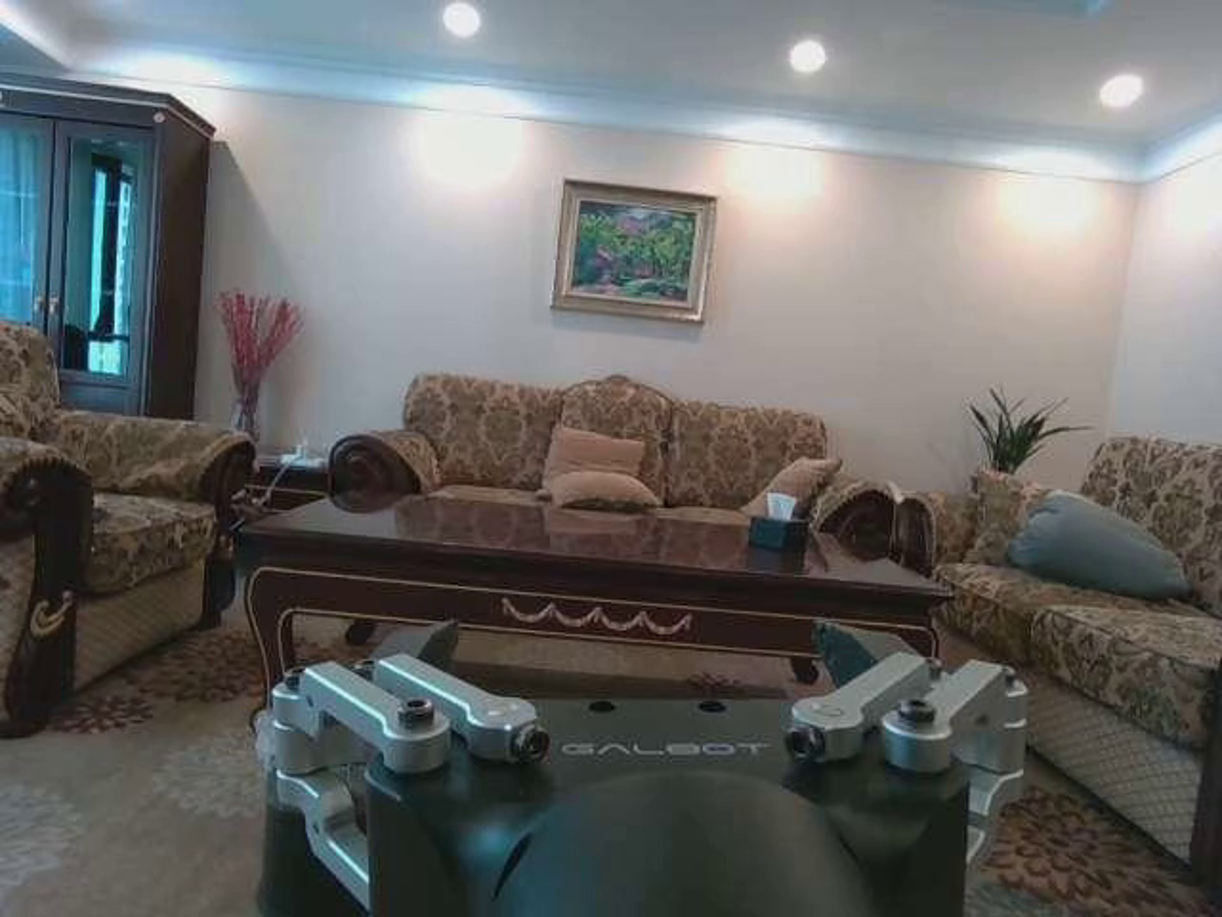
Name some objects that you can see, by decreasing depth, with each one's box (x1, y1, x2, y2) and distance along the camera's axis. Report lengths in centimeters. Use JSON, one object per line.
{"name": "framed landscape painting", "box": [554, 181, 716, 323], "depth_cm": 386.7}
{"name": "red branch bouquet", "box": [218, 292, 302, 439], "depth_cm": 375.8}
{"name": "glass vase", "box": [231, 386, 260, 443], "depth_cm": 371.6}
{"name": "green potted plant", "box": [970, 390, 1088, 474], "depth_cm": 363.6}
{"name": "floral patterned sofa", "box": [330, 374, 894, 556], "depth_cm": 359.1}
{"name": "beige pillow", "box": [542, 426, 645, 489], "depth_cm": 353.5}
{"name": "dark wooden cabinet", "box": [0, 75, 214, 418], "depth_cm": 347.9}
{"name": "beige pillow", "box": [741, 458, 842, 518], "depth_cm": 319.7}
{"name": "wooden side table", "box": [248, 453, 328, 512], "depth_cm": 308.9}
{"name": "beige pillow", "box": [550, 472, 661, 512], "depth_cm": 303.0}
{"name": "beige pillow", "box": [964, 468, 1052, 565], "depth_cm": 262.2}
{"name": "blue-grey pillow", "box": [1006, 491, 1191, 600], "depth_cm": 225.7}
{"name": "teal tissue box", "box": [748, 516, 810, 552], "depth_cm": 212.7}
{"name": "floral patterned sofa", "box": [0, 323, 254, 737], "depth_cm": 185.5}
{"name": "floral patterned sofa", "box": [899, 437, 1222, 883], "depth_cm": 168.3}
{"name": "patterned carpet", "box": [0, 613, 1214, 917], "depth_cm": 148.9}

